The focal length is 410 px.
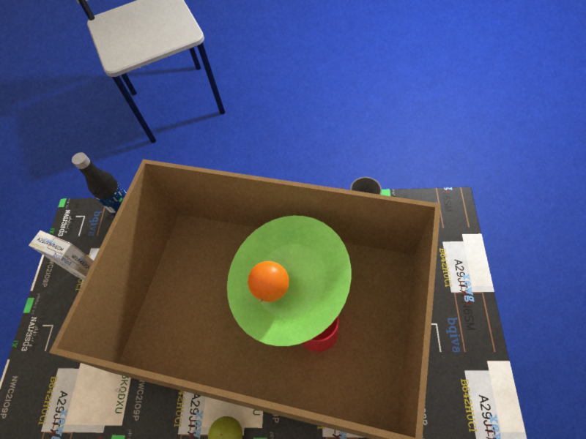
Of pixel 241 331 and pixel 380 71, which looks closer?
pixel 241 331

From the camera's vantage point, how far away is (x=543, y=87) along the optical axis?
2063 mm

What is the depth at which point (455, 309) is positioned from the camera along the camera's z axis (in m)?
0.882

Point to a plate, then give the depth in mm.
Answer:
[308,280], 816 mm

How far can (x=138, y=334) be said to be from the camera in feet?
2.982

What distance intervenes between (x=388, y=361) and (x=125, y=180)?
1607 mm

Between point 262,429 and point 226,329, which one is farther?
point 226,329

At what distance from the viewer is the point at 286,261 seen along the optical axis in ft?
2.787

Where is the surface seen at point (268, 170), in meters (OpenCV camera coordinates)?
(-0.116, -0.230, 1.960)

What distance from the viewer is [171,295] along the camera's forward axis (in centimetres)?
94.6

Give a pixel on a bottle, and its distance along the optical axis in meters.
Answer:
[100, 184], 0.919 meters

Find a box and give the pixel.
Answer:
(62, 254)

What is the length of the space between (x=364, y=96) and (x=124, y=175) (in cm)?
126.4

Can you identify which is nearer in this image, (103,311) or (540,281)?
(103,311)

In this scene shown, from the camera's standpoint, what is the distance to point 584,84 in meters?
2.051

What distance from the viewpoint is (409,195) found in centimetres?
102.2

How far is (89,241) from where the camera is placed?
3.396 feet

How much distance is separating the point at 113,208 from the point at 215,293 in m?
0.322

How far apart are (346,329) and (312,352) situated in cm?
8.7

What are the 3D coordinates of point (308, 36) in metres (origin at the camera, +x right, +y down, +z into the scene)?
(0.091, -1.056, 2.388)
